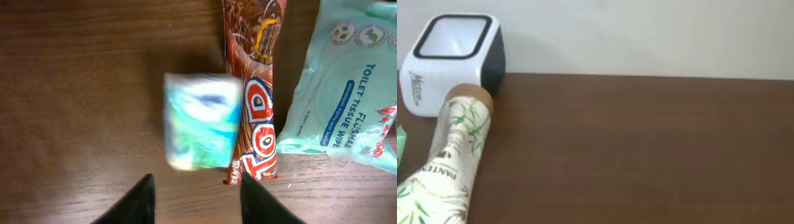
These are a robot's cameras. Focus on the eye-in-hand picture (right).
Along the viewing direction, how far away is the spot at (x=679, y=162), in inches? Around 17.0 inches.
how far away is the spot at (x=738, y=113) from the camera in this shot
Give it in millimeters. Around 515 millimeters.
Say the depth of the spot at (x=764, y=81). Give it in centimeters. Around 59.6 centimeters.
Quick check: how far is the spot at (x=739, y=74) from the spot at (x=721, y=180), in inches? Around 10.0 inches.
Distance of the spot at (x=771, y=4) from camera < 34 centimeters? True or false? False.
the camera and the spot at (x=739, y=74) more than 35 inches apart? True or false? False.
